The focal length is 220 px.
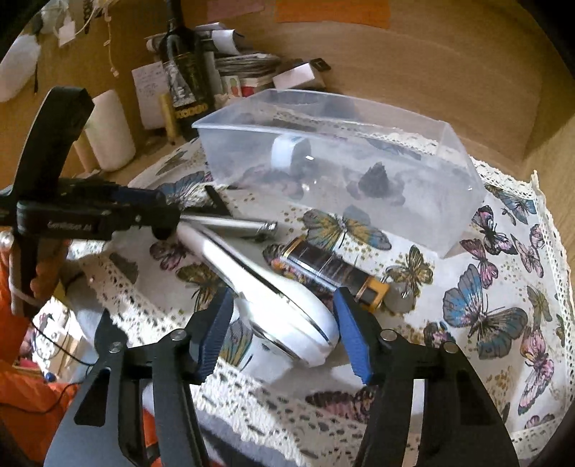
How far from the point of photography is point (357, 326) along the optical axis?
0.260 feet

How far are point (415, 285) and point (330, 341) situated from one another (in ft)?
0.307

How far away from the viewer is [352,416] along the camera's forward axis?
0.294 feet

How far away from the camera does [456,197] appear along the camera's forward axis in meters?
0.118

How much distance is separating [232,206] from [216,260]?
0.085 meters

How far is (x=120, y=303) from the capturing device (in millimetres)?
140

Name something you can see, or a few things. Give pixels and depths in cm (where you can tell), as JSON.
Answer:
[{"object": "chrome band", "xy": [280, 294]}, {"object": "small white roll", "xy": [283, 152], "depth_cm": 16.6}]

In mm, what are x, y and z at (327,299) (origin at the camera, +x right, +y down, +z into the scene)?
(31, 41, 143)

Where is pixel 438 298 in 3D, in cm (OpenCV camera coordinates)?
(11.9, 4.5, 13.4)

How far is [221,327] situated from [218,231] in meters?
0.099

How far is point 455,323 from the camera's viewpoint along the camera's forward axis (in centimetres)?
11.7

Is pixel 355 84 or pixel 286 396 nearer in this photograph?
pixel 286 396

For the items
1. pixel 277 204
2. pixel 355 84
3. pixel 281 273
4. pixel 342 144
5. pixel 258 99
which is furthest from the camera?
pixel 355 84

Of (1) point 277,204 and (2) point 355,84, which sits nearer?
(1) point 277,204

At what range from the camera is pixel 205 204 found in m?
0.213

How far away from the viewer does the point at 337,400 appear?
0.321 feet

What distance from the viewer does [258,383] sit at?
10.7cm

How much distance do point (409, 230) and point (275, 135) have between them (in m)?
0.132
